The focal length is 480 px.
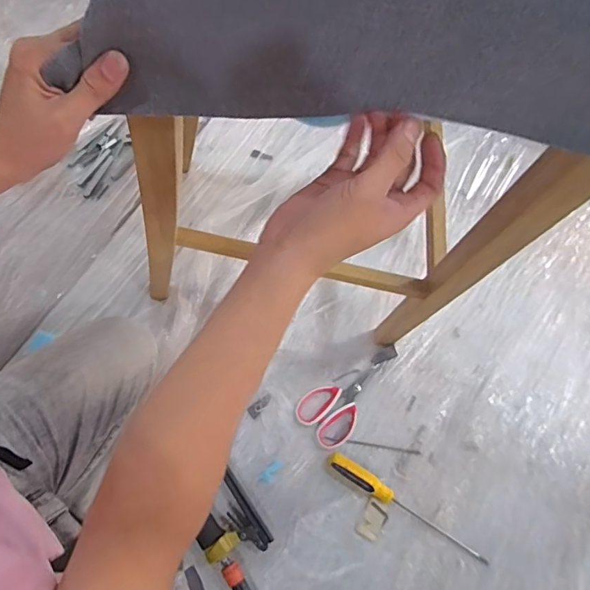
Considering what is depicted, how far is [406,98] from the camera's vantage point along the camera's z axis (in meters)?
0.34

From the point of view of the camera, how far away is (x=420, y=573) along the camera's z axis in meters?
0.79

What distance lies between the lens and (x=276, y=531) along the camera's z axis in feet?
2.49

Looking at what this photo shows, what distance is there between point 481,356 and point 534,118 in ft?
2.20

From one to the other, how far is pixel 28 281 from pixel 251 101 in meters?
0.69

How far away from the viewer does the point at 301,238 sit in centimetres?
33.2

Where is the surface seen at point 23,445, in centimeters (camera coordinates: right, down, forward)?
(-33.6, 18.6, 55.7)

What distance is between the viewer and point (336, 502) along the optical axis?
0.80 meters

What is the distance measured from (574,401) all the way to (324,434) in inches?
18.47

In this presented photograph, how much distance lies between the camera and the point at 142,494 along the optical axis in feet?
1.11

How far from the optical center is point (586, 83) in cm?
32.0

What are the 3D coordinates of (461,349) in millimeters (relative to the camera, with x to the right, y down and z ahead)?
(302, 103, 942)

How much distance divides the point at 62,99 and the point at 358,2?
0.678 feet

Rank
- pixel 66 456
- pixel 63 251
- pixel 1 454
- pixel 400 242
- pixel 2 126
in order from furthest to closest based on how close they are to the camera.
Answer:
pixel 400 242, pixel 63 251, pixel 66 456, pixel 1 454, pixel 2 126

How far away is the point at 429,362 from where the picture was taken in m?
0.92

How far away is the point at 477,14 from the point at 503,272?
2.608 feet

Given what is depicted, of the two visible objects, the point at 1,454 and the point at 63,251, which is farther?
the point at 63,251

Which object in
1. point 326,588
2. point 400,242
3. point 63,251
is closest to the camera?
point 326,588

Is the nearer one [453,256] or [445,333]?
[453,256]

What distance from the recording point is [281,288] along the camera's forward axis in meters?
0.33

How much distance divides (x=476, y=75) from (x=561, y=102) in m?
0.06

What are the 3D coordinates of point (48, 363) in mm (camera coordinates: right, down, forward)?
(-339, 94, 623)

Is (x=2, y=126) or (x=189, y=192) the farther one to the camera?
(x=189, y=192)
